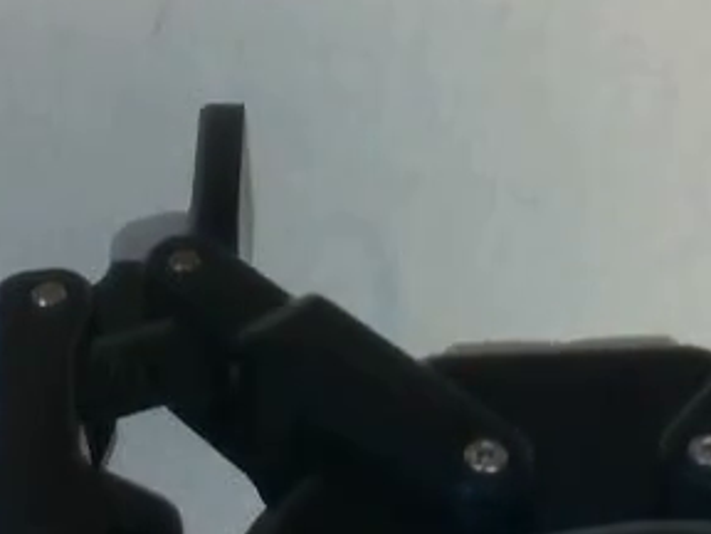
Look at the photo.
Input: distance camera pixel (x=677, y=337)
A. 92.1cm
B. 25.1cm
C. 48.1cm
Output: C
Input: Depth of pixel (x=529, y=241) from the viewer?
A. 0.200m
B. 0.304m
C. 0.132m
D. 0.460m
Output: D
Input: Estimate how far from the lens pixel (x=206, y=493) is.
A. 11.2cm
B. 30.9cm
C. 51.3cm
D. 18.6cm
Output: C
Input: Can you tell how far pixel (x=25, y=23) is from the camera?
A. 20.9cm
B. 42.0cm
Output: B
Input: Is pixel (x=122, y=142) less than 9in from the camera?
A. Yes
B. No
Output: B
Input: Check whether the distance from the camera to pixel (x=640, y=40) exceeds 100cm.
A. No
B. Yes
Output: A
